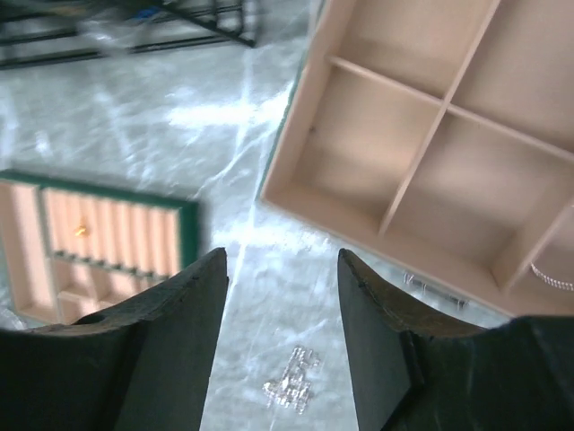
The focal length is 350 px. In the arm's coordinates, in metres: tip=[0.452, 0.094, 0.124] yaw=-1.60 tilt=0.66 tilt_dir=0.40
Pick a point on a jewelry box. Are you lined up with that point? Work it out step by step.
Jewelry box: pixel (358, 135)
Where the gripper would land if it went straight down: (318, 216)
Offset right in the image ≈ 0.014 m
Offset up in the image ≈ 0.044 m
Image right, in the arm's axes = (cos(yaw), sin(yaw)) = (cos(-1.60), sin(-1.60)) = (-0.029, -1.000)
Image up, in the arm's axes = (-sin(yaw), cos(yaw)) = (1.000, -0.029)
Move = offset right · image right + offset up · image up = 0.014 · (-0.029, -1.000) + 0.044 · (1.000, -0.029) = (0.044, -0.015) m
Target = tip + move = (0.452, 0.094) + (0.044, -0.015) = (0.496, 0.079) m
Distance to move = √(0.044² + (-0.015)²) = 0.046 m
Lined up (within 0.02 m)? 0.046 ≥ 0.02, so no
